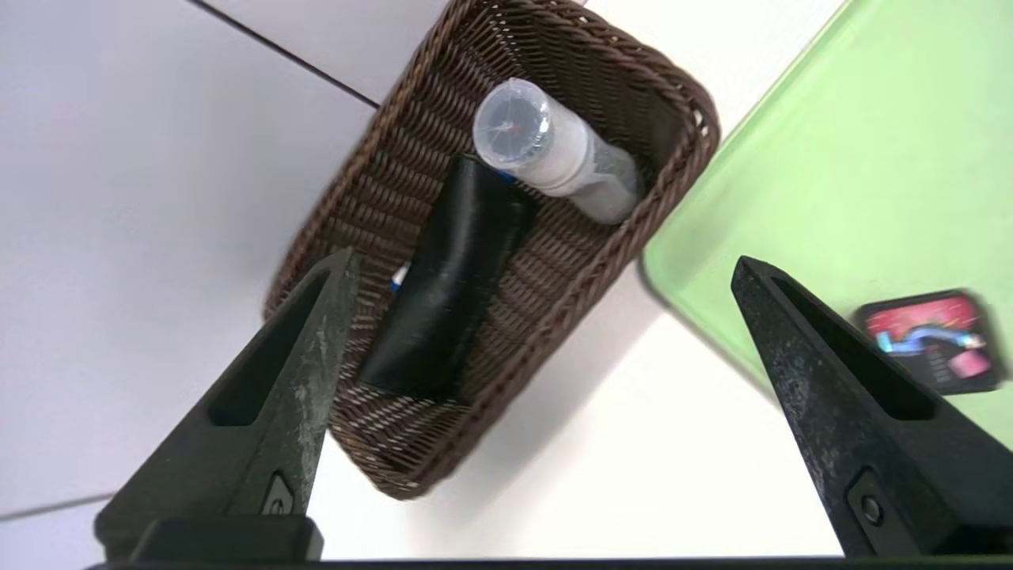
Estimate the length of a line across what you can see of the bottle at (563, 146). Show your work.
Physical span ≈ 3.9 cm
Edge pixels: (534, 188), (583, 119)
Span in pixels = sqrt((583 - 534)^2 + (188 - 119)^2) = 85 px
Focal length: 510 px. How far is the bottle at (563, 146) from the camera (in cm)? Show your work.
Depth = focal length * physical span / span in pixels = 510 * 3.9 / 85 = 23.4 cm
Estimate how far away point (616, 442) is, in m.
0.35
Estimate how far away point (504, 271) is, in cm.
38.6
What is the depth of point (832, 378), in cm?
8.5
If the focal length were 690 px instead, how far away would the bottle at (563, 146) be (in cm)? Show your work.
Depth = focal length * physical span / span in pixels = 690 * 3.9 / 85 = 31.7 cm
